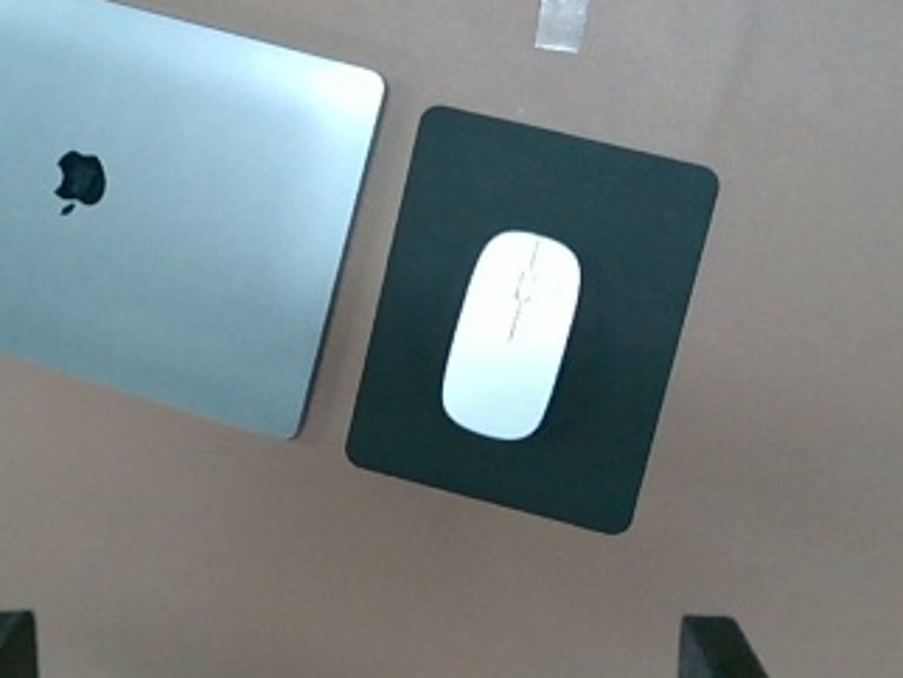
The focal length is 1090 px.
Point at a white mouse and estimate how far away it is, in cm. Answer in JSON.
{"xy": [517, 315], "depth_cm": 58.9}
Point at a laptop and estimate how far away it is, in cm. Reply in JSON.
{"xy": [93, 189], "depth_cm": 60.9}
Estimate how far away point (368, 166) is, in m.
0.59
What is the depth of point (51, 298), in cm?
62.0
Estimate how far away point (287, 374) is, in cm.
60.2
